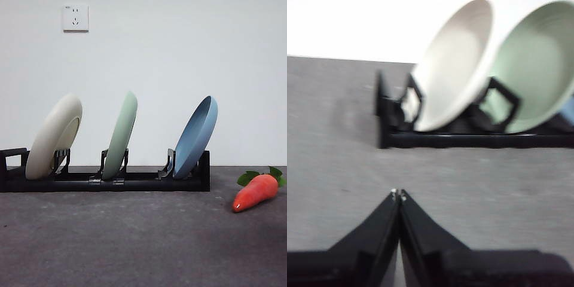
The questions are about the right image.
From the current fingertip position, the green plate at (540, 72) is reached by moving 21.9 cm to the right, 2.8 cm up and 31.7 cm forward.
